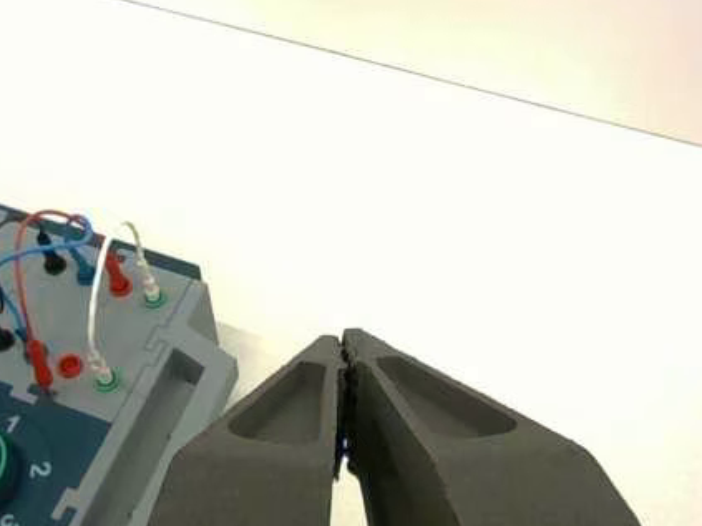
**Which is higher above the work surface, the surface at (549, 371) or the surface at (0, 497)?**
surface at (0, 497)

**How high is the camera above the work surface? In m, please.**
0.445

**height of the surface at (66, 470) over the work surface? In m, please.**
0.089

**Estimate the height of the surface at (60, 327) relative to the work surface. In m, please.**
0.087

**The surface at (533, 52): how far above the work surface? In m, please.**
0.054

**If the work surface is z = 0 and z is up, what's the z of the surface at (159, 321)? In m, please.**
0.087

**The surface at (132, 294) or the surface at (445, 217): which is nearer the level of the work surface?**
surface at (445, 217)

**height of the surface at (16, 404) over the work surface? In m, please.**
0.088

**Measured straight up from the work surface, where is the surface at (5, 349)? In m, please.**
0.088

